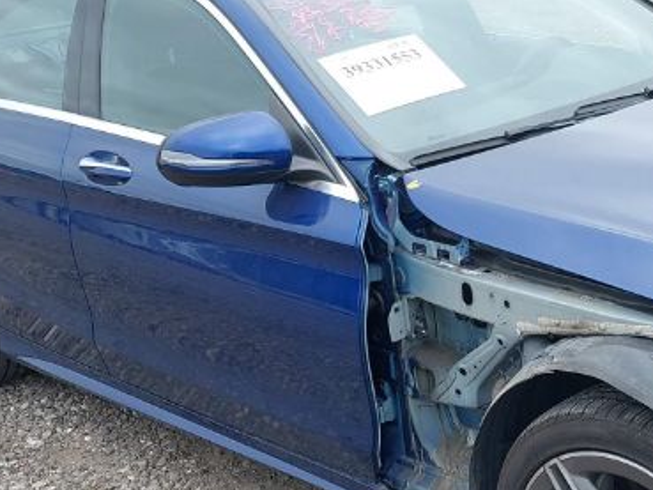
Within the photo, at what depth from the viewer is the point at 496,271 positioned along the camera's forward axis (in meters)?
2.84

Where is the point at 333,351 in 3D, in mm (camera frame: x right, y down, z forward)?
(19, 269, 3114)

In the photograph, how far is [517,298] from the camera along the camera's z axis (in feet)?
9.01

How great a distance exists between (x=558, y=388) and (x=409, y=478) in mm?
580

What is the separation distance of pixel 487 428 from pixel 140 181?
1.32 meters

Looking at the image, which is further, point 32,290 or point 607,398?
point 32,290

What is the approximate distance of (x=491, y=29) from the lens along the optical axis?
3.59 metres

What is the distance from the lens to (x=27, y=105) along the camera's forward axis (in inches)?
163

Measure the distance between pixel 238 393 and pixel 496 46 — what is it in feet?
4.05

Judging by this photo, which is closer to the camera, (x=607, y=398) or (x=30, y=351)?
(x=607, y=398)

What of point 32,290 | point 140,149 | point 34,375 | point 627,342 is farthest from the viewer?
point 34,375

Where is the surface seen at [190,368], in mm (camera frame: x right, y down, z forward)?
(-396, 366, 3676)

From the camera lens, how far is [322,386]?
3200 millimetres

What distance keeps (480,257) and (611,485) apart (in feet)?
2.04

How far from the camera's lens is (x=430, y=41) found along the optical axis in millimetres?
3450

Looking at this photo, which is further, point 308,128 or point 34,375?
point 34,375

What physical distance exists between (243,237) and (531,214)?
2.80ft

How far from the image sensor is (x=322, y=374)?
318cm

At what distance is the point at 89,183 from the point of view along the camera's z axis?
3.76 m

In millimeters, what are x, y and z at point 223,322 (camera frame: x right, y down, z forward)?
(-279, 217, 3445)

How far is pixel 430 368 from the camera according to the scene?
306 centimetres

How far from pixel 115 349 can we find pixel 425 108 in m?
1.36

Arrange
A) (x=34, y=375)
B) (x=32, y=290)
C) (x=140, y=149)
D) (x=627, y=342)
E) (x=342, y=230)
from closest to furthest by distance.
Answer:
(x=627, y=342) → (x=342, y=230) → (x=140, y=149) → (x=32, y=290) → (x=34, y=375)
